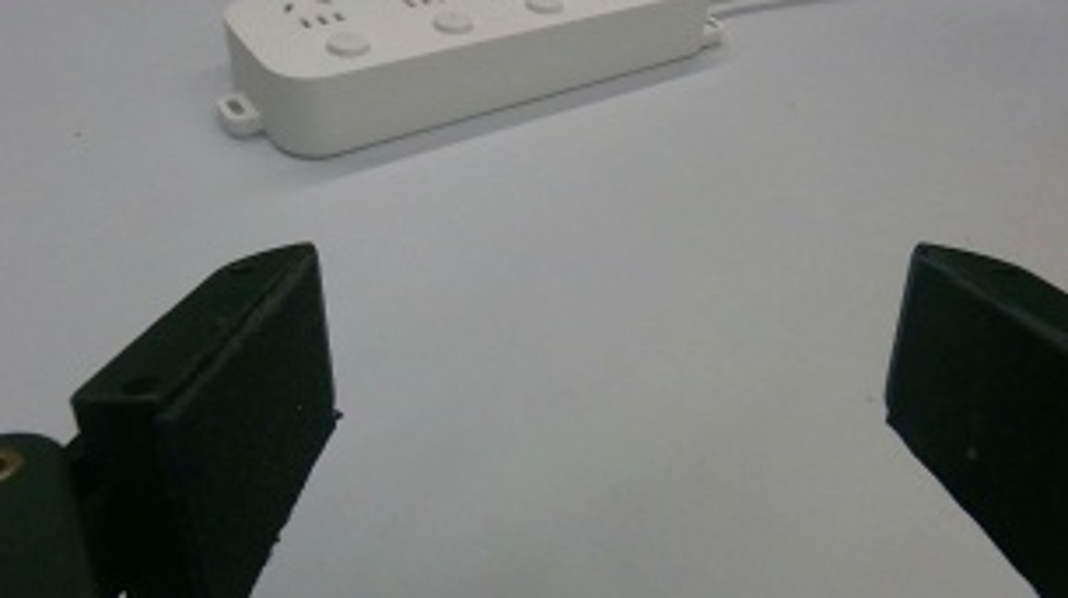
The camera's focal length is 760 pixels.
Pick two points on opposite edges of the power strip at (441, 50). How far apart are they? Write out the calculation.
Real size ≈ 19.9 cm
Edge pixels: (235, 85), (705, 7)
Size in the image = √((705 - 235)² + (85 - 7)²) = 476 px
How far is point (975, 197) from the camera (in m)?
0.295
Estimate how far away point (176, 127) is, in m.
0.275
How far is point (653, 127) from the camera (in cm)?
30.9
